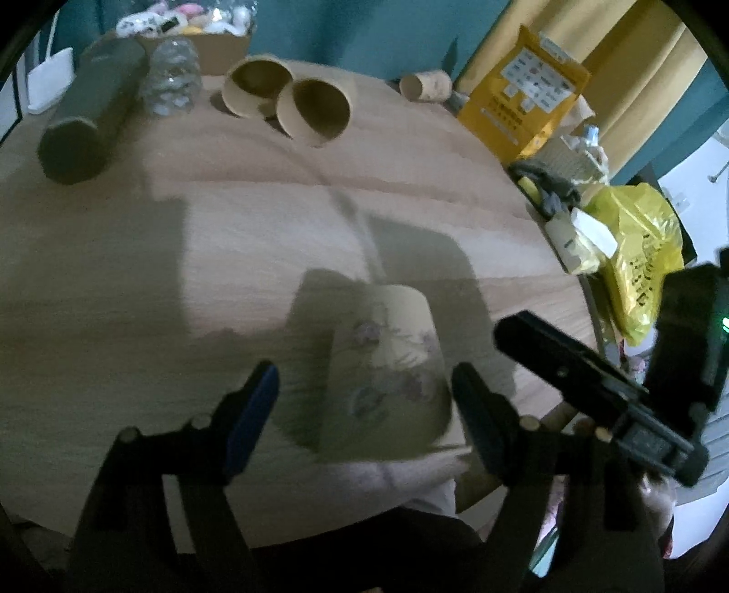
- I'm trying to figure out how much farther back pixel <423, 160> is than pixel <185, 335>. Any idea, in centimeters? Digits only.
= 18
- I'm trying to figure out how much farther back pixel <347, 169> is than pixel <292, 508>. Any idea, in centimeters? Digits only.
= 13
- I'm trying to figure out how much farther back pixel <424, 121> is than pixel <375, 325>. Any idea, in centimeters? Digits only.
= 26
